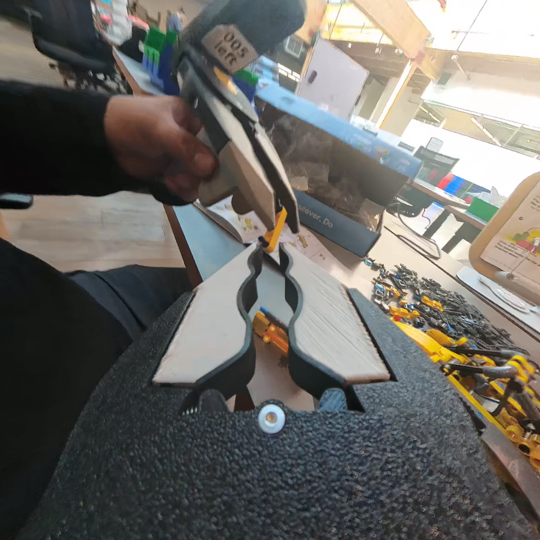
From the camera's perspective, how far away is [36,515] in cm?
4.3

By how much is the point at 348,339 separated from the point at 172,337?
56 millimetres

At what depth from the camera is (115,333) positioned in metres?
0.228

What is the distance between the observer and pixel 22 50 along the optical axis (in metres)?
3.530

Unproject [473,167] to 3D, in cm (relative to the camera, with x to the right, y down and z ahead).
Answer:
(424.8, -213.4, 482.2)

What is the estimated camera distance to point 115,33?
2899 millimetres

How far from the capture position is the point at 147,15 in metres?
4.617

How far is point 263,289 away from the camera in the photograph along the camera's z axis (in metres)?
0.283

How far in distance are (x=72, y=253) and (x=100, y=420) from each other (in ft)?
4.397

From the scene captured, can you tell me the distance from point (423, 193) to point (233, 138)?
2199 millimetres

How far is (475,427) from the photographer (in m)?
0.169

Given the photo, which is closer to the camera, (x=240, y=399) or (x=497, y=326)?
(x=240, y=399)

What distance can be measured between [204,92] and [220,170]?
5.0 cm

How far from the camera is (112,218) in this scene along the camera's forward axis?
1.372 m

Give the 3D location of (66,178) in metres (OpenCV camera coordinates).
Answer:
(-0.206, -0.092, 0.240)

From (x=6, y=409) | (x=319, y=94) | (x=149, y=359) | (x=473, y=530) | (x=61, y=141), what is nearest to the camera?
(x=473, y=530)

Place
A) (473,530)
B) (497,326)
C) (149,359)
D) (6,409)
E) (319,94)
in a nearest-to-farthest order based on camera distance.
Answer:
(473,530)
(149,359)
(6,409)
(497,326)
(319,94)

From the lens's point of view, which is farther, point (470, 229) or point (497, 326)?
point (470, 229)

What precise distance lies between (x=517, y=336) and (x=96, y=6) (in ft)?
17.583

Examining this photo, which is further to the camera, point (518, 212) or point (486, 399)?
point (518, 212)

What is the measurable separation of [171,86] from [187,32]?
23.23 inches

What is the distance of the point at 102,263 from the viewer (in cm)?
109.5

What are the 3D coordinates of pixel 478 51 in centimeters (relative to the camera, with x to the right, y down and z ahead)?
(408.9, -429.7, 452.4)
